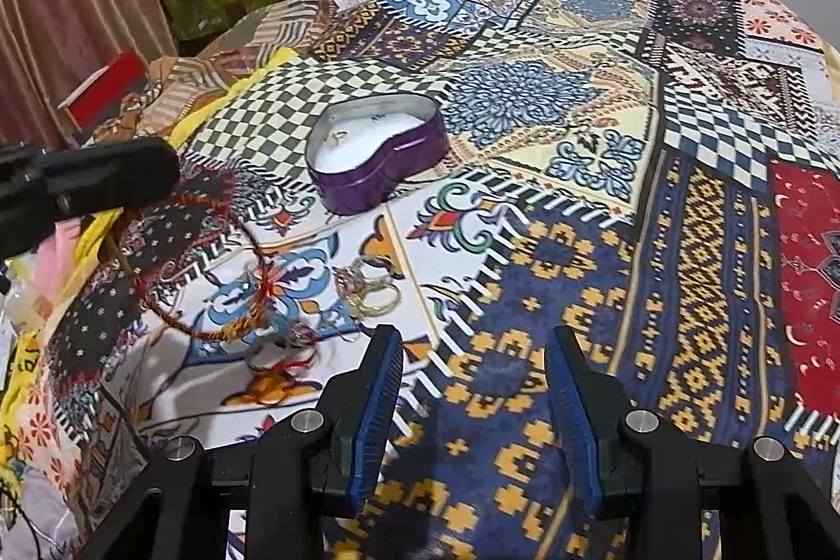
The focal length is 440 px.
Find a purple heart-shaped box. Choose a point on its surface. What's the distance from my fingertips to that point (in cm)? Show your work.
Where the fingertips would meet: at (470, 351), depth ≈ 12.9 cm
Purple heart-shaped box: at (409, 152), depth ≈ 28.3 cm
Forward = object depth - fingertip depth = 28.3 - 12.9 = 15.4 cm
Right of the fingertips ≈ -3.9 cm
Down from the fingertips ≈ -8.9 cm
Straight-line distance = √(forward² + right² + down²) = √(15.4² + (-3.9)² + (-8.9)²) = 18.2 cm
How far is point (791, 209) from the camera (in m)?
0.229
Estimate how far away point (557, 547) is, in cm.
10.1
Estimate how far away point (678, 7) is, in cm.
56.4
